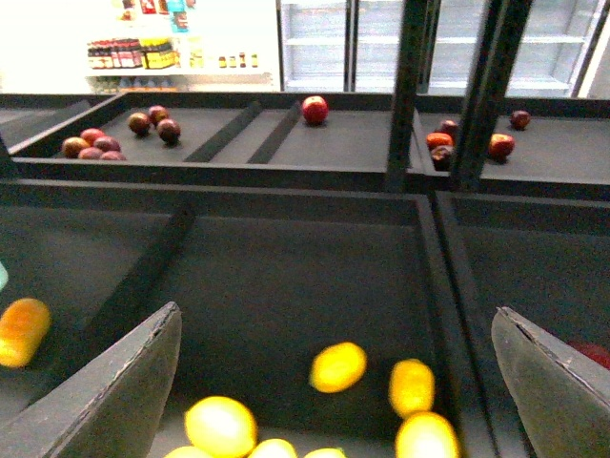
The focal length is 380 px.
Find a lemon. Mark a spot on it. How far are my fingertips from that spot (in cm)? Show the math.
Where the fingertips would meet: at (335, 319), depth ≈ 10.0 cm
Lemon: at (219, 424), depth ≈ 43.3 cm
Forward = object depth − fingertip depth = 43.3 − 10.0 = 33.3 cm
Right of the fingertips ≈ -10.6 cm
Down from the fingertips ≈ 19.6 cm
Distance = √(forward² + right² + down²) = √(33.3² + (-10.6)² + 19.6²) = 40.1 cm
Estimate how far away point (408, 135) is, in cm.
80.0
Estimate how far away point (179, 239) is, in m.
0.827
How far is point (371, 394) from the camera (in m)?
0.519
